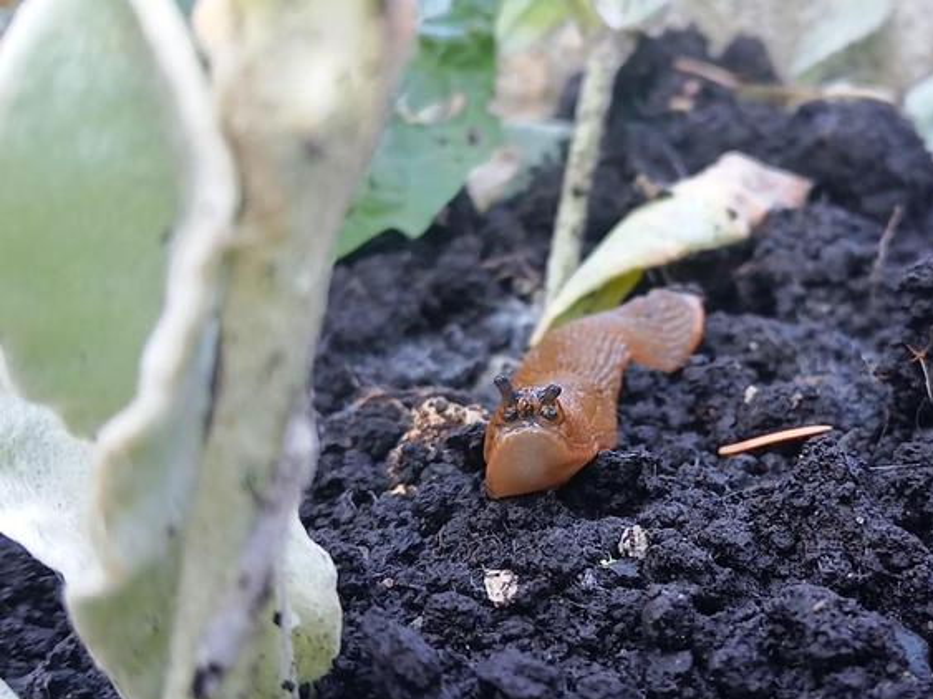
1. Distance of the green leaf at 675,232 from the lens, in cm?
~36.0 cm.
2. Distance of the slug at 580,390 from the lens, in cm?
~30.8 cm.
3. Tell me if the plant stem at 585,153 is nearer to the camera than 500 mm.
Yep.
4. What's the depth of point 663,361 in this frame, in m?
~0.327 m.
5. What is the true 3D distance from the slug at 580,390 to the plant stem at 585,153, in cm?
~7.5 cm.
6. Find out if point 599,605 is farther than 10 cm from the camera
Yep.
